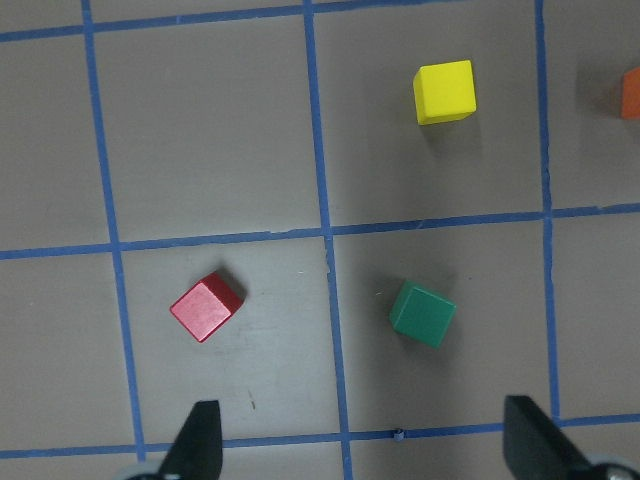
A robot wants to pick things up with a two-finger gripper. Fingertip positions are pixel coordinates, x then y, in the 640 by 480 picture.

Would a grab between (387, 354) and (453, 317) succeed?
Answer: No

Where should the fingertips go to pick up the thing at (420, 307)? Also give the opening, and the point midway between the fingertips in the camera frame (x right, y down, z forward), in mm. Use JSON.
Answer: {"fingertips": [[403, 338], [440, 282]], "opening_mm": 73, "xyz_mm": [107, 74, 497]}

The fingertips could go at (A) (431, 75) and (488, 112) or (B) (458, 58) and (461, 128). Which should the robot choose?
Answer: B

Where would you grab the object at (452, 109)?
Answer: [[406, 101], [475, 90]]

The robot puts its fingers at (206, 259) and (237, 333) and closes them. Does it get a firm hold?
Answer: Yes

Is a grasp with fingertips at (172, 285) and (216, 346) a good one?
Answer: Yes

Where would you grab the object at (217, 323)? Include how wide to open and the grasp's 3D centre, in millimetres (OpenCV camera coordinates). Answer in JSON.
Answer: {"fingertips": [[187, 274], [230, 335]], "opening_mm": 81, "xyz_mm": [-124, 68, 504]}

